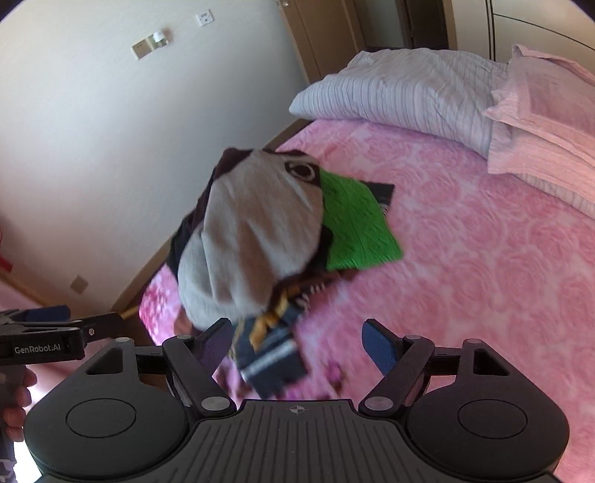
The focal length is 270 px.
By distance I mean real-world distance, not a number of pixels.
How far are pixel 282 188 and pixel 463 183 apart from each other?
42.8 centimetres

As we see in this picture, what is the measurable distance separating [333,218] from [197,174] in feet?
4.45

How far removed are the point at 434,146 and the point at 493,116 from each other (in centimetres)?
19.8

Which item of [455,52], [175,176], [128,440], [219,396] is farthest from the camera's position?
[175,176]

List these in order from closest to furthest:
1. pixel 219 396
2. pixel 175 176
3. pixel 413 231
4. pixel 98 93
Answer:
pixel 219 396
pixel 413 231
pixel 98 93
pixel 175 176

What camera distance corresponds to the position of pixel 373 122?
2.352 ft

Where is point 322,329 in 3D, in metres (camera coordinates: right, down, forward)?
(0.053, 0.115, 0.435)

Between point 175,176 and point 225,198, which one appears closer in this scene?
point 225,198

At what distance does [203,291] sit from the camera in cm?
37.1

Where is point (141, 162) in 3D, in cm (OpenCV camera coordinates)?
(-82.3, -53.0, 131.9)

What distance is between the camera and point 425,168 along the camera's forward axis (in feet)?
1.93

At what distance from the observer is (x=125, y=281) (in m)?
1.54

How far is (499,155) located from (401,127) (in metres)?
0.31

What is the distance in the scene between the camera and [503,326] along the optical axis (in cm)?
34.2

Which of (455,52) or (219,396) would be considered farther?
(455,52)

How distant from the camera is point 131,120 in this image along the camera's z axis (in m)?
1.16

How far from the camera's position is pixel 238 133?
1670 millimetres

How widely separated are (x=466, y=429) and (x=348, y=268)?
44.6cm

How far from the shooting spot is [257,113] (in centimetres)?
169.2

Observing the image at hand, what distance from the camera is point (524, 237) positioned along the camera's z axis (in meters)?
0.40

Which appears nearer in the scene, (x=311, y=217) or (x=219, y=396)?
(x=219, y=396)

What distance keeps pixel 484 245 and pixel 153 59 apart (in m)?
1.64

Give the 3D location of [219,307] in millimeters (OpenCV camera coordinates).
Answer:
(-100, 70, 379)
